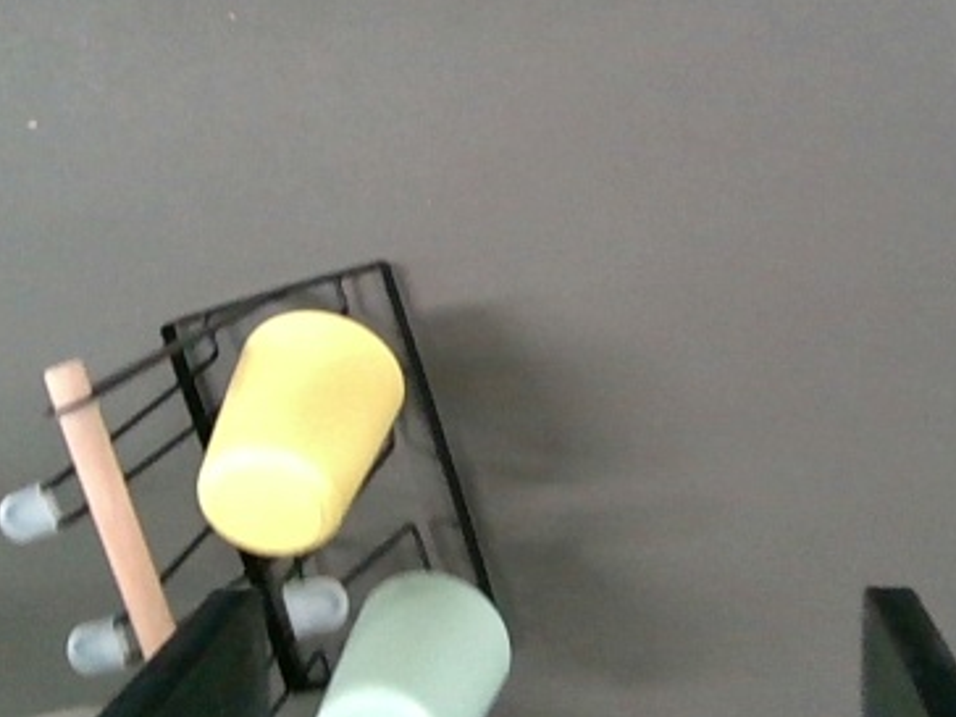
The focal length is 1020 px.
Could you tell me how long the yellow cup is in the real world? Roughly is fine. 4 inches.
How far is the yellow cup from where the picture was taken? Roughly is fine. 17 inches.
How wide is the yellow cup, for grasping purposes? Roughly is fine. 3 inches.
